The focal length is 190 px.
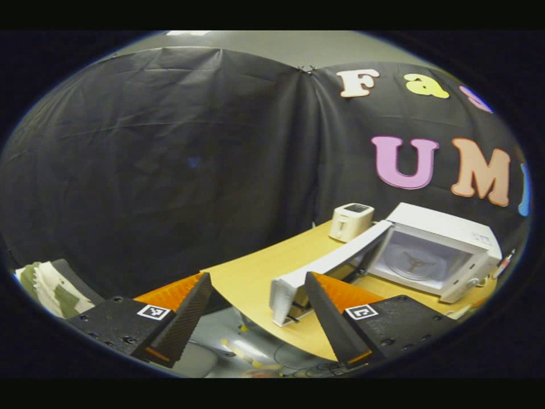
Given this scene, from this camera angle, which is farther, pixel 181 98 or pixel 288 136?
pixel 288 136

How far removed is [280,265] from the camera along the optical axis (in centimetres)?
59.5

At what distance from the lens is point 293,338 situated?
11.15 inches

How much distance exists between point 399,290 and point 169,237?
824 mm

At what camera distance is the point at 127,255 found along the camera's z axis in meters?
0.513

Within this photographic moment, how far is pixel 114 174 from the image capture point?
434 millimetres

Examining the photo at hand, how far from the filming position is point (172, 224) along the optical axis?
1.994ft

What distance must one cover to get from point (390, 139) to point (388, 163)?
5.19 inches

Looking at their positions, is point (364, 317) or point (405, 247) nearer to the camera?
point (364, 317)

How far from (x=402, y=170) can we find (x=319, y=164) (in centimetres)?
46.9

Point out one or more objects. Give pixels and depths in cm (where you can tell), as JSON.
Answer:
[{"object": "small white toaster", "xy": [351, 220], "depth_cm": 66.1}, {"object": "glass turntable", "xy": [414, 262]}, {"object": "white microwave oven", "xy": [441, 250]}]

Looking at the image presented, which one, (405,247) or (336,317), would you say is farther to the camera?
(405,247)

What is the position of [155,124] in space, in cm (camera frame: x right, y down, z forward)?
(-39.9, -32.3, 47.7)

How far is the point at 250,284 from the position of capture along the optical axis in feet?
1.609

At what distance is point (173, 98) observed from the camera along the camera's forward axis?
479 millimetres

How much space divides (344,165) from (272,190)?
0.407 metres

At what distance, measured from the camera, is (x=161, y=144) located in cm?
51.3

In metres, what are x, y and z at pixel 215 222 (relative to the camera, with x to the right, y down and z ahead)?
(-0.233, 0.083, 0.713)
